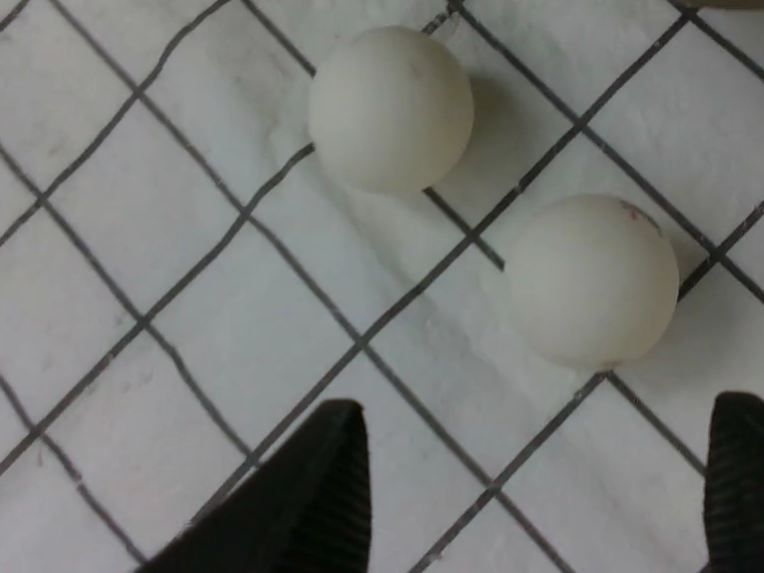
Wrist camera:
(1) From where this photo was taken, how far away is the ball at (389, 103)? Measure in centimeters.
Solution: Approximately 20.9 centimeters.
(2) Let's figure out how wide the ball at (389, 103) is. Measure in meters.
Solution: About 0.039 meters across.
